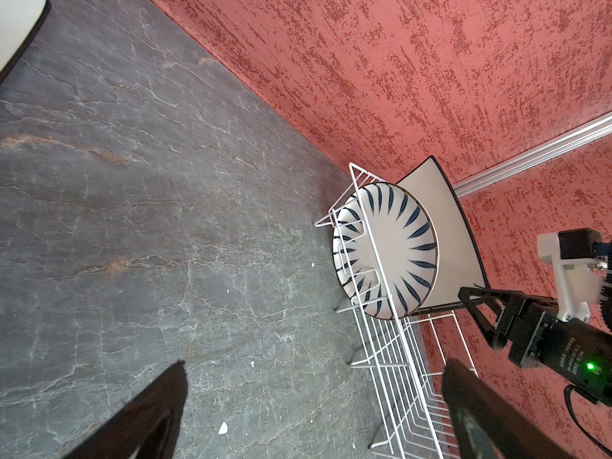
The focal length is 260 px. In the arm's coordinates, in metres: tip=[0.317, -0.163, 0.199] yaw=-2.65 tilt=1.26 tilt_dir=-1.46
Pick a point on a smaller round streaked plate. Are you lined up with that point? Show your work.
Smaller round streaked plate: pixel (391, 238)
Where the gripper would land, going straight down: (119, 402)
Offset right in the picture ~ 0.252 m
Offset up in the picture ~ 0.203 m
Picture right, in the arm's axes = (cos(yaw), sin(yaw)) = (cos(-2.65), sin(-2.65)) = (-0.882, -0.472)
Picture up, in the arm's axes = (-sin(yaw), cos(yaw)) = (0.472, -0.882)
Move = offset right * picture right + offset up * picture up = 0.252 * (-0.882, -0.472) + 0.203 * (0.472, -0.882) = (-0.126, -0.298) m
New position = tip + move = (0.317, -0.163) + (-0.126, -0.298) = (0.191, -0.461) m
Length of the move = sqrt((-0.126)**2 + (-0.298)**2) = 0.324 m
Lined up (within 0.02 m)? 0.324 >= 0.02, so no
